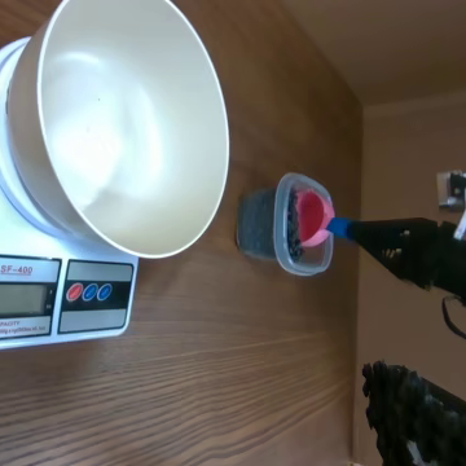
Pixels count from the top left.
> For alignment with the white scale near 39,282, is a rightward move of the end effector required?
no
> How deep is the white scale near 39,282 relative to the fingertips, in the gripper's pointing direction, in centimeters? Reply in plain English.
The axial distance from the jaws to the white scale near 39,282 is 17.4 cm.
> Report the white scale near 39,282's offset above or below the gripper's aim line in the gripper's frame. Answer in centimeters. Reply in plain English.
The up/down offset of the white scale near 39,282 from the tool axis, in the gripper's frame, is 8.5 cm down.
